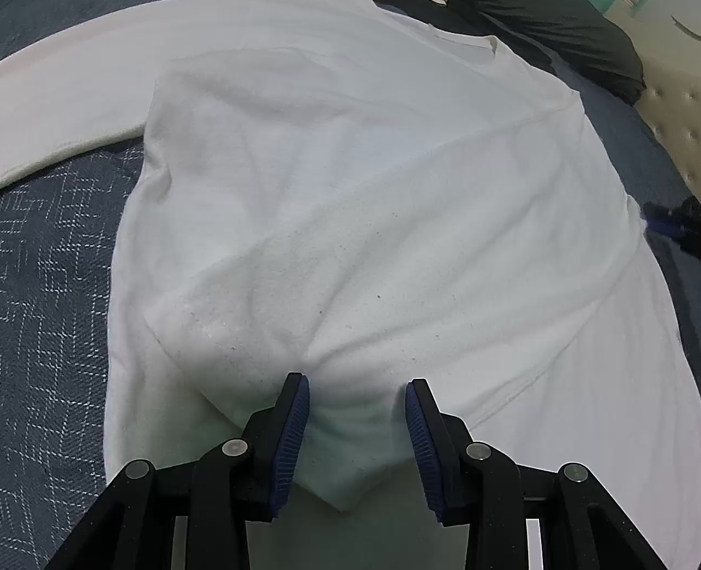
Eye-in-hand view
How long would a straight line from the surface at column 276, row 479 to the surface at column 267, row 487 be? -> About 3 mm.
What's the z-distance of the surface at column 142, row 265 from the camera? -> About 98 mm.
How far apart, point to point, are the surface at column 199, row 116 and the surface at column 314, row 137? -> About 54 mm.
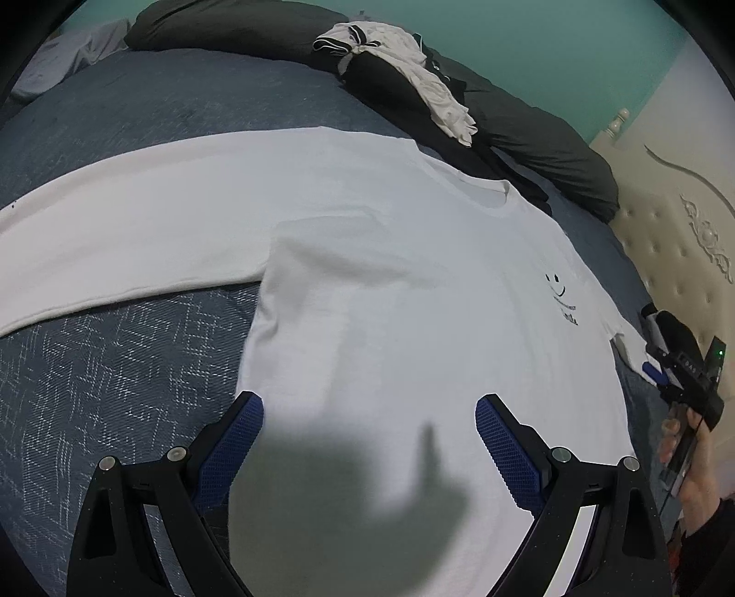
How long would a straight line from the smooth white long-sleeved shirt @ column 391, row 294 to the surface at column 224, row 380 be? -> About 109 mm.
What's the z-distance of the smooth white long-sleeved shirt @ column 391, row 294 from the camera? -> About 177 mm.
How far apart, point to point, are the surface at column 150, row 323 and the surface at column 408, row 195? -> About 239 mm.
